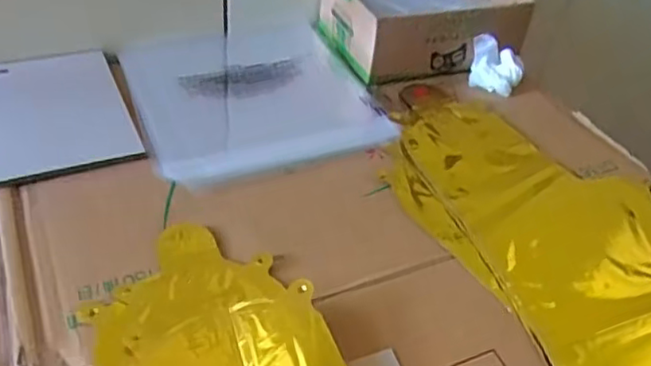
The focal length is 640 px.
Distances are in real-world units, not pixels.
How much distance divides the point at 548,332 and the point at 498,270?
0.06m

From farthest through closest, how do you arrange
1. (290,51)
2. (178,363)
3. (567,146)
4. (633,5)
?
(633,5), (290,51), (567,146), (178,363)

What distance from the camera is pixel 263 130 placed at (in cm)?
56.6

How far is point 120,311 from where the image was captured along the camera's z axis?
1.316 ft

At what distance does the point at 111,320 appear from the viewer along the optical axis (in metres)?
0.40

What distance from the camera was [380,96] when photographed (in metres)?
0.62

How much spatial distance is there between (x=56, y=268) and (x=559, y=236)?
0.36 meters

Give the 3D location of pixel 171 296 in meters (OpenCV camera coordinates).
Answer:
(-0.100, 0.073, 0.413)

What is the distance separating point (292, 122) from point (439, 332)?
246 mm

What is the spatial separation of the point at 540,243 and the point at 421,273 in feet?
0.34

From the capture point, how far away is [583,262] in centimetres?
47.1

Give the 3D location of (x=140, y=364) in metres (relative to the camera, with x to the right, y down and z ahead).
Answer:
(-0.108, 0.106, 0.372)

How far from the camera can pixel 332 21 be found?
682 mm

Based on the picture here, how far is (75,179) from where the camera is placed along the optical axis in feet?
1.63

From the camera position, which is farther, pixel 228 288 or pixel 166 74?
pixel 166 74

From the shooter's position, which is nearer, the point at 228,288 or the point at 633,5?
the point at 228,288

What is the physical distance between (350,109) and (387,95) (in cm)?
4.8

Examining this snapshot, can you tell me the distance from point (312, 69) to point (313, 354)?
13.67 inches

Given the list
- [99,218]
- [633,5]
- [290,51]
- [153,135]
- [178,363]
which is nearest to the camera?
[178,363]

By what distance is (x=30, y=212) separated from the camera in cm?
46.7

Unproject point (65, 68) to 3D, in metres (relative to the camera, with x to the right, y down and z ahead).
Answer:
(-0.292, -0.129, 0.720)

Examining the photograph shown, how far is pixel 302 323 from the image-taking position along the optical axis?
38.9 cm

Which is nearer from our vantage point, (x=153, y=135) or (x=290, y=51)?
(x=153, y=135)
